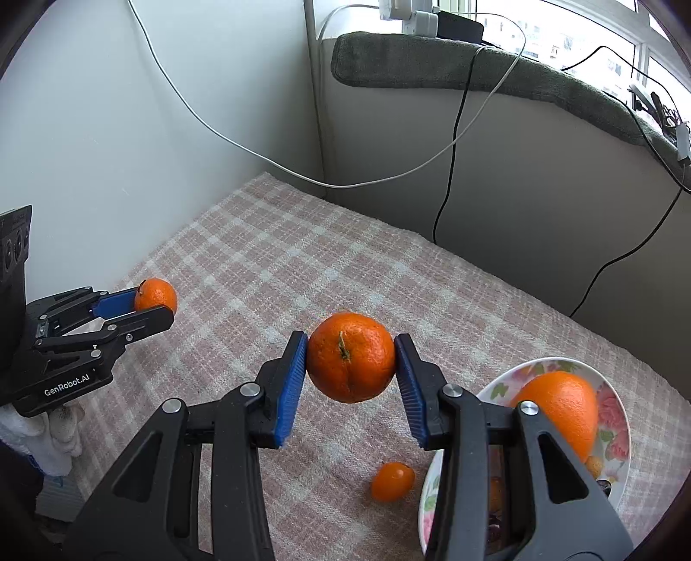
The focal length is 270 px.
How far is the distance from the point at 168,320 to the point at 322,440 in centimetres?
13.3

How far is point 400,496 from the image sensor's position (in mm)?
112

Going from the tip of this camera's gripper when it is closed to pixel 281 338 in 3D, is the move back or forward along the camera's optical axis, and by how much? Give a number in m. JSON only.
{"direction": "forward", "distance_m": 0.074}

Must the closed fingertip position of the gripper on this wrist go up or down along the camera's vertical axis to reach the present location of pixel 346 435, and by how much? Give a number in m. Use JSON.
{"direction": "down", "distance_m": 0.072}

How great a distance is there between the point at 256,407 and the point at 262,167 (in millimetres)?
380

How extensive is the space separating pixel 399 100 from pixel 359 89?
6.9cm

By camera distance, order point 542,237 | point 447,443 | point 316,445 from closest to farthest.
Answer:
point 447,443 < point 316,445 < point 542,237

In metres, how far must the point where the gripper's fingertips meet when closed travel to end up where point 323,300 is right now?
0.10

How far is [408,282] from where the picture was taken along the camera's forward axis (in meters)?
0.23

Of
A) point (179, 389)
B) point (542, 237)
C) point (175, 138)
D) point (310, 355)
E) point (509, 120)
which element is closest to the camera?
point (310, 355)

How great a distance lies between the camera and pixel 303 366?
4.16 inches

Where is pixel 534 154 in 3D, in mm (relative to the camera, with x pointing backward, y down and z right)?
(-221, -132, 208)

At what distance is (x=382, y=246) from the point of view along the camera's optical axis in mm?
257

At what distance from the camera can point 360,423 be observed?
15.9 centimetres

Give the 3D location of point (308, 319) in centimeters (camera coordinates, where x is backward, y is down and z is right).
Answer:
(-21.2, 3.8, -3.2)

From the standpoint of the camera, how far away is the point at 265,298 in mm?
229

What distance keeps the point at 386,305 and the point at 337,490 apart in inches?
5.85

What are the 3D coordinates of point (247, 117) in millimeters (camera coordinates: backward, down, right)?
(-308, -218, -141)

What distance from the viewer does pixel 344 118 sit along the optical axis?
0.37 meters

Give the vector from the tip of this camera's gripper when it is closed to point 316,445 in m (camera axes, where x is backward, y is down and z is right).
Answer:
(-0.020, 0.079, -0.022)

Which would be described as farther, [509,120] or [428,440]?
[509,120]

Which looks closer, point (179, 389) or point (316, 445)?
point (316, 445)

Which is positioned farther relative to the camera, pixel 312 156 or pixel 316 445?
pixel 312 156

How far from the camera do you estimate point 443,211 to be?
13.84 inches

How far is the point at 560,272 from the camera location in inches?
10.79

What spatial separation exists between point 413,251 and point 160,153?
1.022 ft

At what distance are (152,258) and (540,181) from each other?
1.568ft
